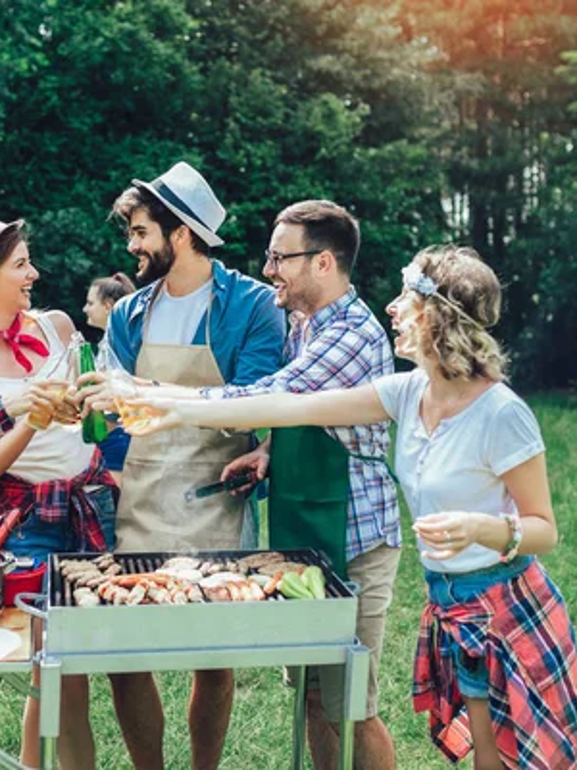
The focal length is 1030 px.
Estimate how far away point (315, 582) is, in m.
2.707
